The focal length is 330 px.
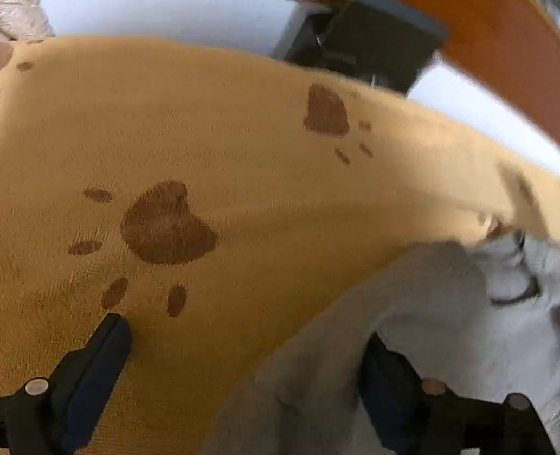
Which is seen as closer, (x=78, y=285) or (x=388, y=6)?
(x=78, y=285)

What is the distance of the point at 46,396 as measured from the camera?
0.060 m

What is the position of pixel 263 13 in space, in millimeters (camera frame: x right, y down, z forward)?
(-7, -153, 203)

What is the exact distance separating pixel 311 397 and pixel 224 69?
18.8 centimetres

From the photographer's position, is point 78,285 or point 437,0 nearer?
point 78,285

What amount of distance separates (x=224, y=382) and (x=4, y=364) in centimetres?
8.7

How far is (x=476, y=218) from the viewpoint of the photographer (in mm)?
232

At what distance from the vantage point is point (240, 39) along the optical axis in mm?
221

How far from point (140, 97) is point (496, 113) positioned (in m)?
0.359

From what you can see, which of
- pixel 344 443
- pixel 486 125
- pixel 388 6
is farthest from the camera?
pixel 486 125

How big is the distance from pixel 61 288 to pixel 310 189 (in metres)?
0.129

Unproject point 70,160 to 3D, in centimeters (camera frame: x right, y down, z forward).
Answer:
(-9.7, -3.2, 13.0)

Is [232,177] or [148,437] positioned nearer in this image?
[148,437]

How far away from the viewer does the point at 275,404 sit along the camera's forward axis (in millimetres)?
101

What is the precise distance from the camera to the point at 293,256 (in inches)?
6.02

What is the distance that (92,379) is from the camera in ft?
0.244

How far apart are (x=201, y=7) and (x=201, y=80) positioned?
0.067 metres

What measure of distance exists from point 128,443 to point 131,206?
9.8 centimetres

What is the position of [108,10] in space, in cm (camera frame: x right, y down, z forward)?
(-11.7, -15.7, 17.6)

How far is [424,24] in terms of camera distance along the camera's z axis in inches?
7.43

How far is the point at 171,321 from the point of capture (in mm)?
119

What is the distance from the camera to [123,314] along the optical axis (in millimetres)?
113

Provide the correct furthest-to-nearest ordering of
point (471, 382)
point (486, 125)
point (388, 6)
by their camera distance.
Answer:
point (486, 125), point (388, 6), point (471, 382)
